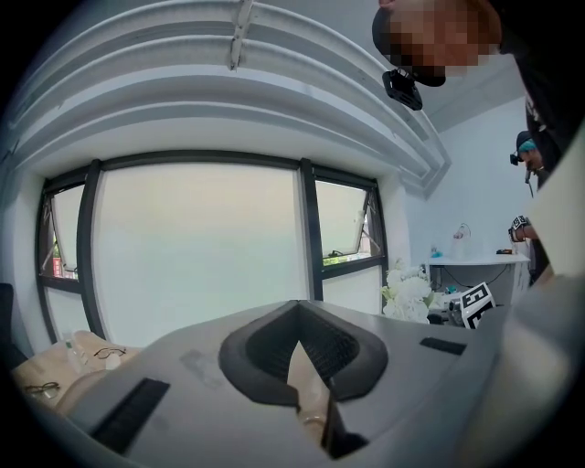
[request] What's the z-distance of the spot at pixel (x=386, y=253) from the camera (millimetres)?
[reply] 1333 millimetres.
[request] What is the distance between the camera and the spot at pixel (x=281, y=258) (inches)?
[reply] 37.2 inches.
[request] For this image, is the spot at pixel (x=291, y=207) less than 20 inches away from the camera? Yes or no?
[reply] No.
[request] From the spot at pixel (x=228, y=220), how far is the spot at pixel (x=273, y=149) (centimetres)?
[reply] 56.8 centimetres.
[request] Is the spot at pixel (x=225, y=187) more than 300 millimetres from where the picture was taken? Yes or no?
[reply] Yes.
